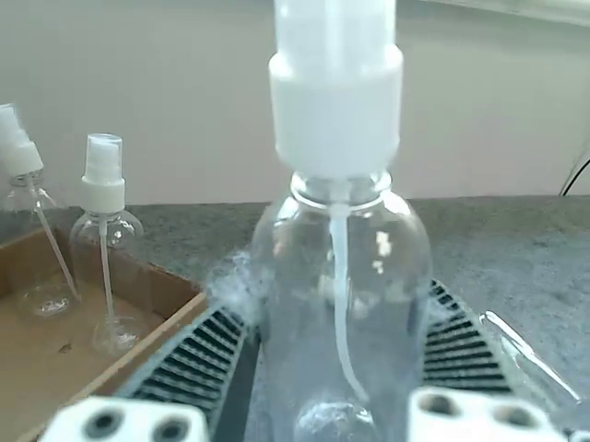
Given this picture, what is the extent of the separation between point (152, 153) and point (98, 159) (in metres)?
0.23

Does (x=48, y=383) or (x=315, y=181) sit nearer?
(x=315, y=181)

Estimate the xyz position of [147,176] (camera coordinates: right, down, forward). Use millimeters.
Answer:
(-158, -48, 445)

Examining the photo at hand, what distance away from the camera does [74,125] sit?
40.1 centimetres

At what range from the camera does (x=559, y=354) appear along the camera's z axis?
31.8cm

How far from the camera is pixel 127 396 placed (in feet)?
0.27

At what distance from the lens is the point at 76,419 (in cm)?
7.3

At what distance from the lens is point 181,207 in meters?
0.46

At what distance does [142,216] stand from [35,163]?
183 millimetres

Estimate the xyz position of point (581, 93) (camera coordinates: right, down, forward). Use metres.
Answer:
(0.391, -0.175, 0.569)

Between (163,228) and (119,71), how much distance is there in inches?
6.04

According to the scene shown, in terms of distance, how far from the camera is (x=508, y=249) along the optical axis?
1.501 ft

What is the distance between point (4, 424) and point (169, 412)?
0.697ft

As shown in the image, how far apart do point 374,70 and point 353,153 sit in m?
0.02

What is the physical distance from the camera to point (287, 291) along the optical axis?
0.331ft

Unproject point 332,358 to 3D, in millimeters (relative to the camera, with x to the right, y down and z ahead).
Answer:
(9, 35, 105)

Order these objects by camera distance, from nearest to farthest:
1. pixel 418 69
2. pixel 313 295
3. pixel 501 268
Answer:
pixel 313 295
pixel 501 268
pixel 418 69

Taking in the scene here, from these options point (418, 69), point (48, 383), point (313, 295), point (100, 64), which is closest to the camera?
point (313, 295)

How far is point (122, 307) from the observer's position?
0.924ft

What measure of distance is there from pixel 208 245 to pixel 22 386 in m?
0.19

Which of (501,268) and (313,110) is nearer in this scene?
(313,110)

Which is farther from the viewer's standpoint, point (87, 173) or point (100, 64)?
point (100, 64)

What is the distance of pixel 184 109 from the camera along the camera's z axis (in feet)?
1.39
